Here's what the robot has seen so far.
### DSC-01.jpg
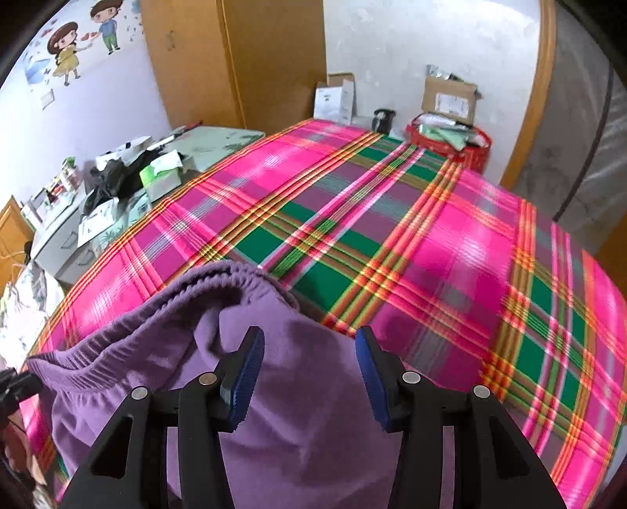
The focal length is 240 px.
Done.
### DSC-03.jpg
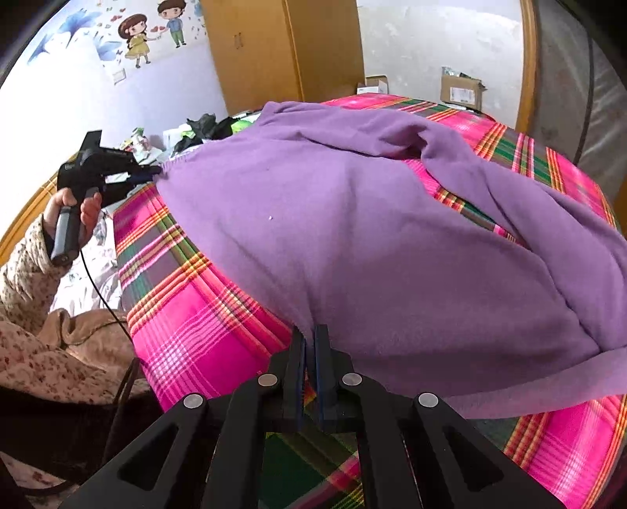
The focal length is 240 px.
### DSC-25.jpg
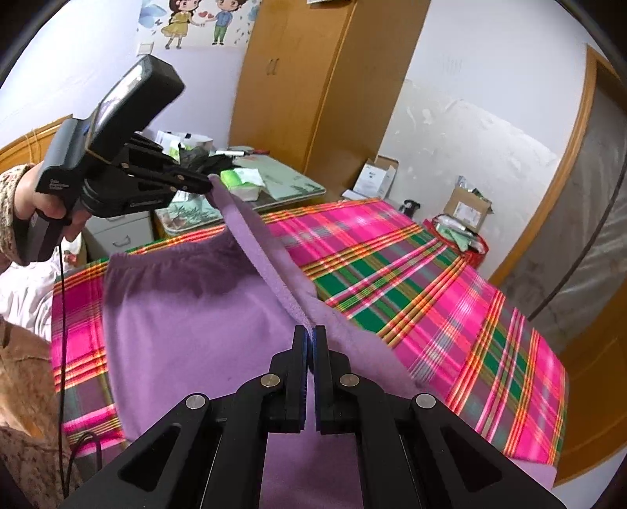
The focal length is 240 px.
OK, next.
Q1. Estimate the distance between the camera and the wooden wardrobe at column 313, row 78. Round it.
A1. approx. 79 centimetres

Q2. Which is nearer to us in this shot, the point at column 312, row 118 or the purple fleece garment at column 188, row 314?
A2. the purple fleece garment at column 188, row 314

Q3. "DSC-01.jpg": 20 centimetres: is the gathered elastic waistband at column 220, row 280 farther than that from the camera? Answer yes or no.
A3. no

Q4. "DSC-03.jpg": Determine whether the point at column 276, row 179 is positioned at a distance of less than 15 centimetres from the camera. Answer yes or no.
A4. no

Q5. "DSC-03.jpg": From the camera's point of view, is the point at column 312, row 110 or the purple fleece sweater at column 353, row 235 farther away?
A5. the point at column 312, row 110

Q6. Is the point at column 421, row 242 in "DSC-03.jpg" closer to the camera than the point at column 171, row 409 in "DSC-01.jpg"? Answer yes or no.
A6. no

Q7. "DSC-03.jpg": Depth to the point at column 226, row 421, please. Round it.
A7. approx. 6 centimetres

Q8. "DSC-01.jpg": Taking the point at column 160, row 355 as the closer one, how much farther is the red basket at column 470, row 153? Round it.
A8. approx. 46 centimetres

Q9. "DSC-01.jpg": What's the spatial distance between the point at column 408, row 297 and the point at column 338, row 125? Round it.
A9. approx. 35 centimetres

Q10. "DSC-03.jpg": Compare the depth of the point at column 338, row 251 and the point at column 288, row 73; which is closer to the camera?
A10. the point at column 338, row 251

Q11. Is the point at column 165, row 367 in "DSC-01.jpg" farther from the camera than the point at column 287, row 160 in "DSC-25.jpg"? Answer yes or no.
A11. no

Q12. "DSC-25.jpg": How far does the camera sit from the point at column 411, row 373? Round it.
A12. approx. 26 centimetres

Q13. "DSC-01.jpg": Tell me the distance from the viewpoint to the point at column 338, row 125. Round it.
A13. approx. 39 centimetres

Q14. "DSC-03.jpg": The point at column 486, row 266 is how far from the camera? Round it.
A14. approx. 14 centimetres

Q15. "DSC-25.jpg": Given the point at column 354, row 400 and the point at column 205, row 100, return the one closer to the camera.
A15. the point at column 354, row 400

